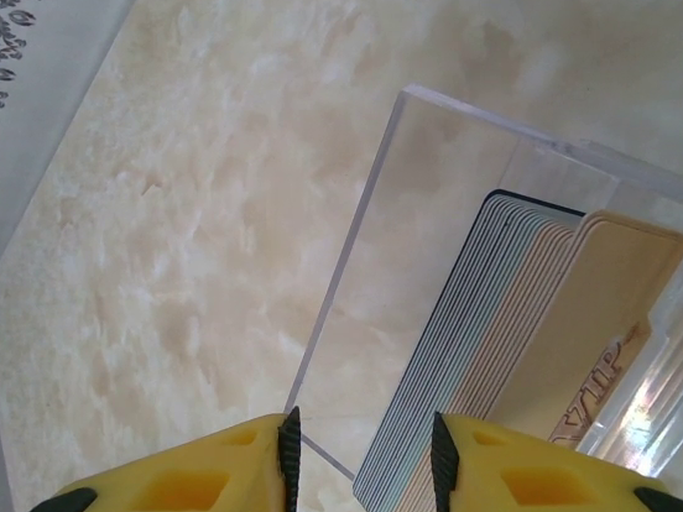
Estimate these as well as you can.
**Question:** Depth of point column 84, row 30 from the viewer? Give it in millimeters. Digits only.
**Answer:** 367

**Question:** Depth of point column 231, row 456 from the viewer? Give it in millimeters. Digits only.
**Answer:** 74

**Question:** Depth of point column 670, row 168 from the viewer? Give it in millimeters. Digits only.
**Answer:** 128

**Question:** Depth of point column 397, row 14 from the viewer? Give it in millimeters. Digits only.
**Answer:** 185

**Question:** Depth of point column 651, row 81 from the viewer? Give it in millimeters. Digits only.
**Answer:** 130

**Question:** Depth of point column 280, row 325 from the viewer? Give it in millimeters. Digits only.
**Answer:** 244

**Question:** Straight-line distance, point column 280, row 325 to point column 651, row 81? Give it in millimeters. Digits only.
**Answer:** 183

**Question:** What is the depth value of point column 81, row 103? Give it in millimeters. Digits only.
**Answer:** 405

